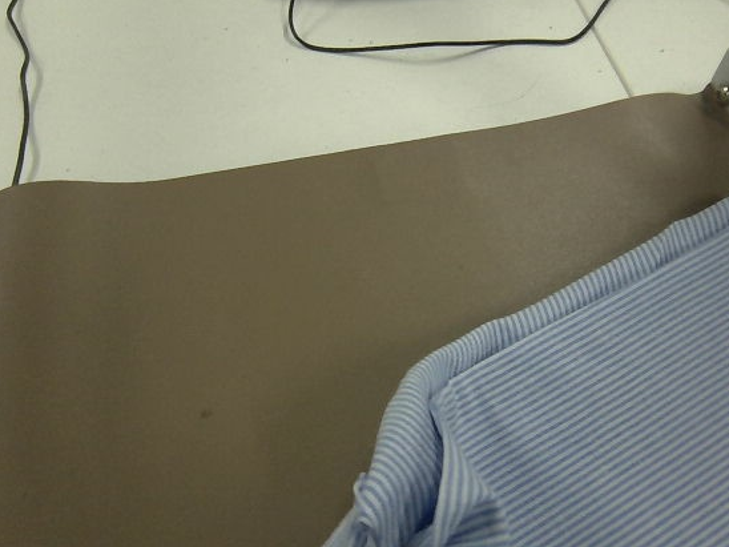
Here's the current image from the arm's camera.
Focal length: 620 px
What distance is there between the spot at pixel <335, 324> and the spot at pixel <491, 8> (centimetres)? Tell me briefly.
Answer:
37.6cm
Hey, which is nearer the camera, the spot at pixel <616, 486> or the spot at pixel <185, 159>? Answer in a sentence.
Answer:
The spot at pixel <616, 486> is nearer.
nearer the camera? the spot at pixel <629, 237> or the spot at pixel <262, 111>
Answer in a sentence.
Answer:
The closer one is the spot at pixel <629, 237>.
